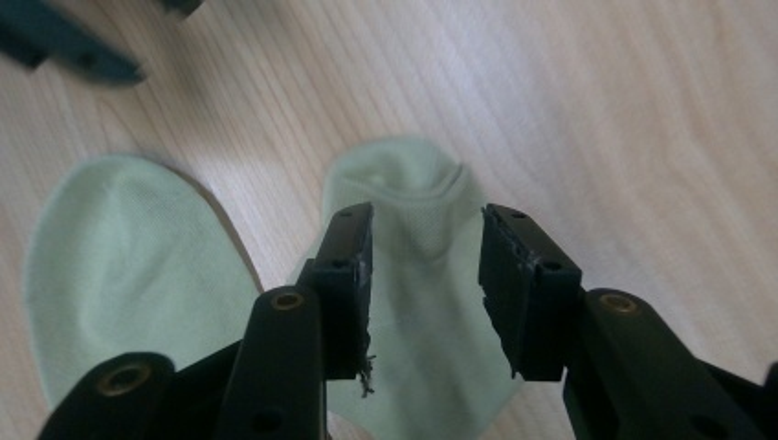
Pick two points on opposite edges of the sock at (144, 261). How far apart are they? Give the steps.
Physical size ≈ 7.4 cm
Endpoints: (26, 296), (228, 237)
Size in pixels = √((228 − 26)² + (296 − 237)²) = 210 px
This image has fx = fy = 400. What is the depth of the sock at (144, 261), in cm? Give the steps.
Depth = focal length × physical size / size in pixels = 400 × 7.4 / 210 = 14.1 cm
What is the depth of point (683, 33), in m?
0.153
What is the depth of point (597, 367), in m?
0.062
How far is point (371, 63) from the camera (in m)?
0.149
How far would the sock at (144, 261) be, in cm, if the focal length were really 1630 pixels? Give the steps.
Depth = focal length × physical size / size in pixels = 1630 × 7.4 / 210 = 57.4 cm
